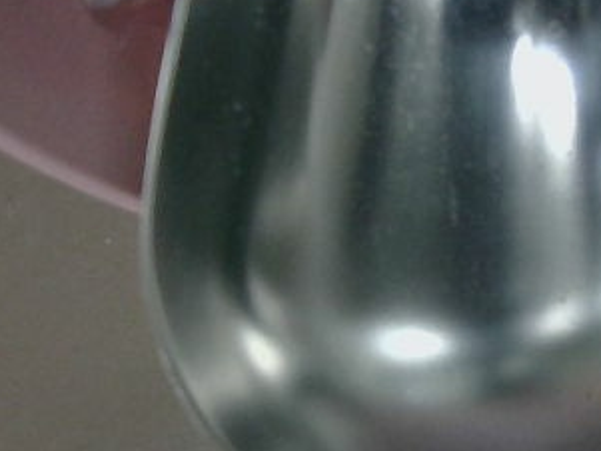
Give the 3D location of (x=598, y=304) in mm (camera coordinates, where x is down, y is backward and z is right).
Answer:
(10, -116, 38)

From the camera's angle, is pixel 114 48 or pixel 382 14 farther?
pixel 114 48

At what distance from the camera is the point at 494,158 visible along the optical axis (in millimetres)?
115

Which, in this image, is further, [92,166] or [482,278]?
[92,166]

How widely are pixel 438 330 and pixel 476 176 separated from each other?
0.020 metres

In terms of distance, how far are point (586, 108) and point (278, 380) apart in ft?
0.171

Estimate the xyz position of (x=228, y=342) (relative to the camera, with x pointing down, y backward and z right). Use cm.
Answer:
(1.5, -12.2, -0.9)

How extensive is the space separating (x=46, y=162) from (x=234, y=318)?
1.65 inches

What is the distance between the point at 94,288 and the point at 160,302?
0.157 metres

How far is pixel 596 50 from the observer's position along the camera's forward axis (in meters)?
0.114

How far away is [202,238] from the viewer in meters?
0.126

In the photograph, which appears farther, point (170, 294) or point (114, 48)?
point (114, 48)

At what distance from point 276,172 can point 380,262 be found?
0.018 metres

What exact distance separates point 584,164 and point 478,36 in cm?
2.1

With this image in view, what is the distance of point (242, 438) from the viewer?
0.124 m

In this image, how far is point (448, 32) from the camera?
0.114 m

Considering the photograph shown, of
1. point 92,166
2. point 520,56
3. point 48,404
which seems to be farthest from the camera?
point 48,404

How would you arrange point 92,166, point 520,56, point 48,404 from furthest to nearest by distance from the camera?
point 48,404
point 92,166
point 520,56

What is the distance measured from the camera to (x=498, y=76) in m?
0.114

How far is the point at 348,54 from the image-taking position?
0.118 metres

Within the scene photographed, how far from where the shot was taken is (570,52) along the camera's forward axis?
0.374ft

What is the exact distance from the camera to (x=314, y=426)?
0.118m

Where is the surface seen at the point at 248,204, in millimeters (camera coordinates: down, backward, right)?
(-3, -124, -7)
